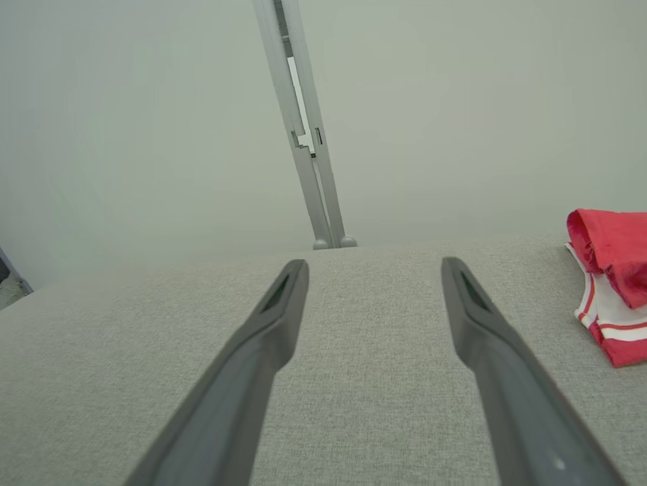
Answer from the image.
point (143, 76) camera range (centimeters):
75
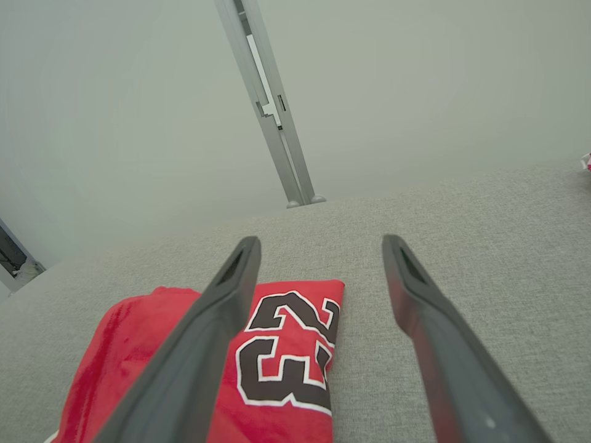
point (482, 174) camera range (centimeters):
40
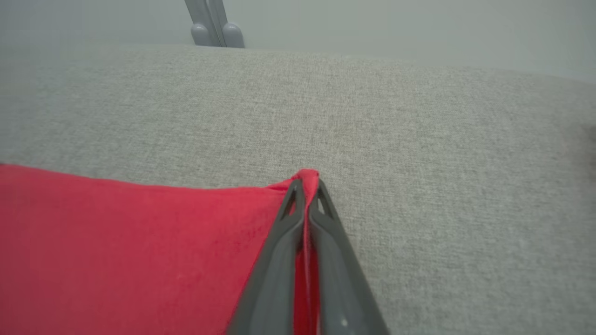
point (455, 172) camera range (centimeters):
13
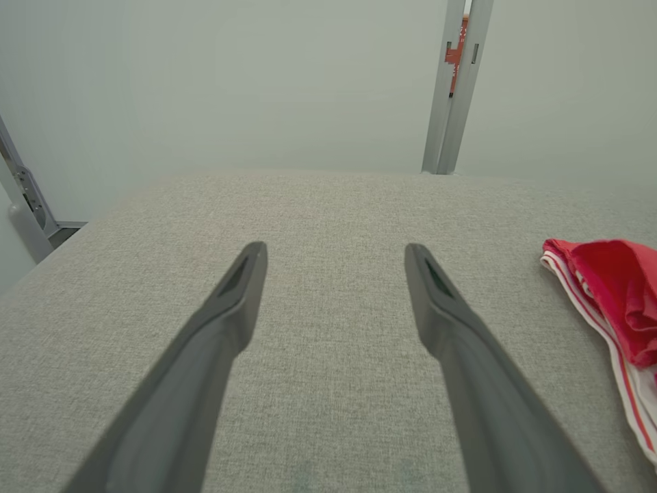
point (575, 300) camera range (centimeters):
23
